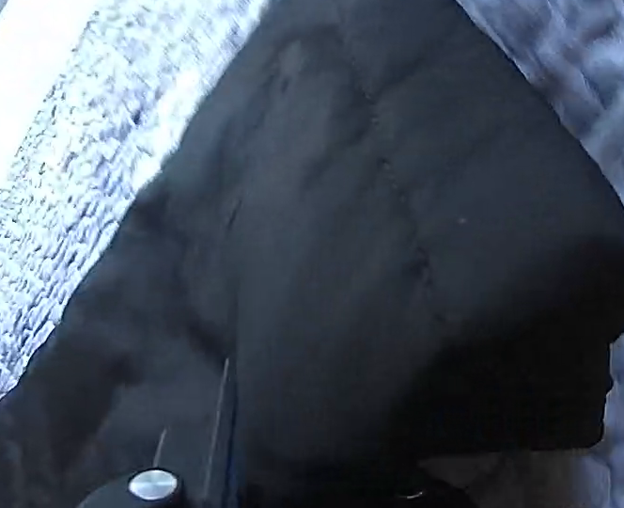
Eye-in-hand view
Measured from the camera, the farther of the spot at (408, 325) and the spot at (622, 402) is the spot at (622, 402).
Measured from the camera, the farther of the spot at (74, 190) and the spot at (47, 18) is the spot at (47, 18).
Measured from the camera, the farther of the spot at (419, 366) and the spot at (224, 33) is the spot at (224, 33).
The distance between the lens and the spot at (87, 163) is 17 inches.
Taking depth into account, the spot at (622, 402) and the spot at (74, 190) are 16 inches apart.
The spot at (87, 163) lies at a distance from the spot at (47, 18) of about 25 inches.
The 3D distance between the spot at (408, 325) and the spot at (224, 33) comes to 10 inches.
